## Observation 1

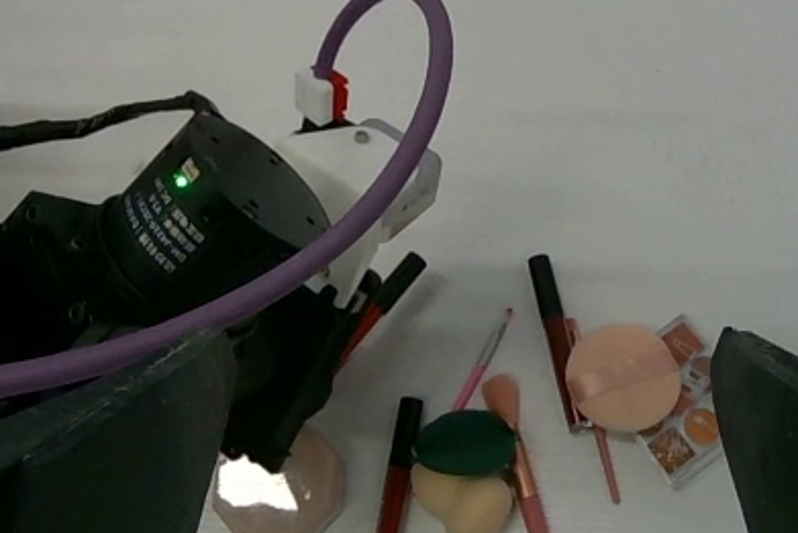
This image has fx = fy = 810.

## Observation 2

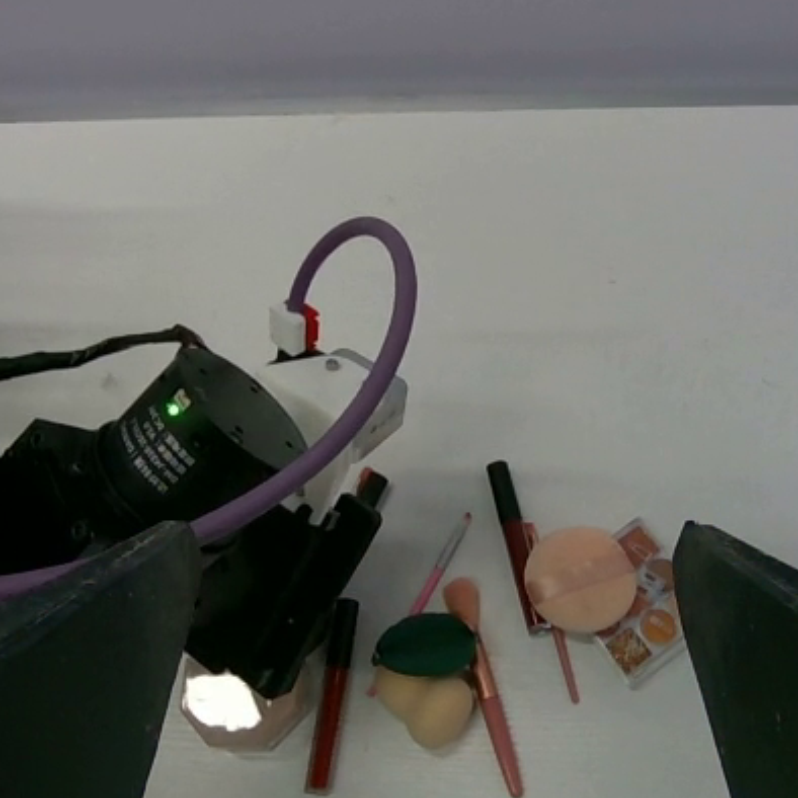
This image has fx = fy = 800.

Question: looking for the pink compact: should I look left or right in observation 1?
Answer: right

